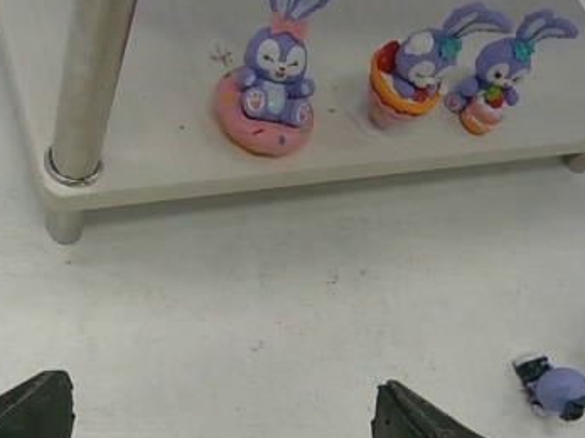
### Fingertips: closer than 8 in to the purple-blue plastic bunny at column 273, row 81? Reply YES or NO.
NO

